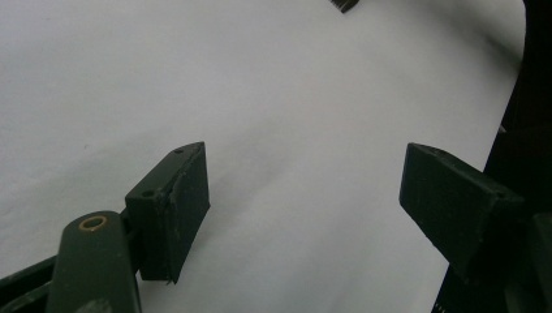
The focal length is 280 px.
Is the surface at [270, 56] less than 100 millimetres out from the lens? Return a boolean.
False
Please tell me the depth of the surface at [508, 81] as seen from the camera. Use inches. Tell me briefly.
Seen from the camera, the surface at [508, 81] lies at a depth of 11.9 inches.
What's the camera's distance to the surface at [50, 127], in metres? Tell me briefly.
The depth of the surface at [50, 127] is 0.117 metres.
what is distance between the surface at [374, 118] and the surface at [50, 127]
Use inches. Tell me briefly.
As the crow flies, the surface at [374, 118] to the surface at [50, 127] is 7.3 inches.
